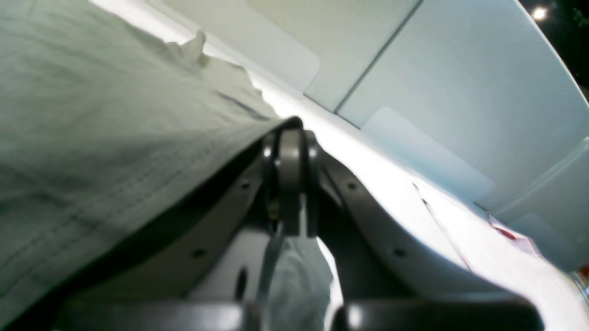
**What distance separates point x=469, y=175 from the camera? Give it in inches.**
about 32.3 inches

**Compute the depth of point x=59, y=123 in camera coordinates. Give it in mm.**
about 198 millimeters

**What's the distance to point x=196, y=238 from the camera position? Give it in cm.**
about 6.2 centimeters

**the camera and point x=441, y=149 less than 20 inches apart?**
no

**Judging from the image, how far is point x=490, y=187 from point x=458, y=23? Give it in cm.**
about 55.8 centimeters

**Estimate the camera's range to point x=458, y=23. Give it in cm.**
about 58.1 centimeters

